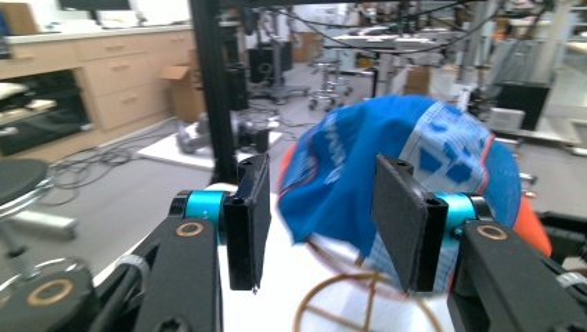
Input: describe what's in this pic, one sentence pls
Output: A two-fingered gripper points at a blue fabric item with white markings on a white surface, with a cluttered lab or workshop behind it.
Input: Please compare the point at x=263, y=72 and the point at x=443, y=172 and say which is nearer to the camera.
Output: The point at x=443, y=172
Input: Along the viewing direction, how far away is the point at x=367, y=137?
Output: 0.18 m
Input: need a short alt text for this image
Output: Gripper facing a blue bag in a lab
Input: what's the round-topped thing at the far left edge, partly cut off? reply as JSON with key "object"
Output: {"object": "stool"}
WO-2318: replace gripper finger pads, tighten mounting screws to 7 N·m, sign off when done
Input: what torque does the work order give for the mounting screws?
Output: 7 N·m
